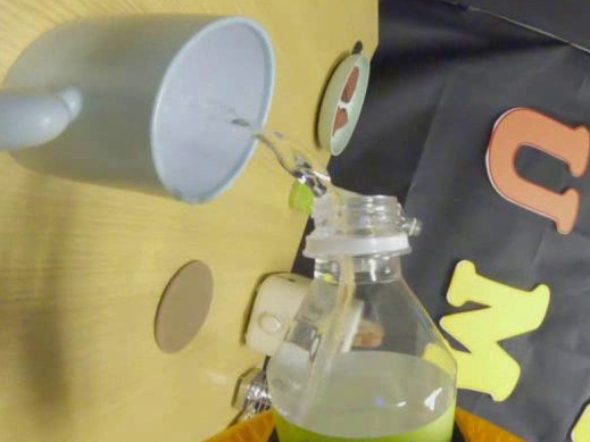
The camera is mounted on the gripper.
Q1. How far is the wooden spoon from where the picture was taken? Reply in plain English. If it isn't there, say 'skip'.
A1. skip

Q2. What's the camera's distance to the point at (564, 390)? Reply in plain English.
A2. Its depth is about 27 in.

Q3. Where in the image do you see the bottle, and how far from the camera (in inches)? If it isn't there, say 'skip'.
A3. (363, 394), 4 in

Q4. Where along the depth axis is the point at (475, 11), counting from the camera? Reply in plain English.
A4. I'd say 29 in.

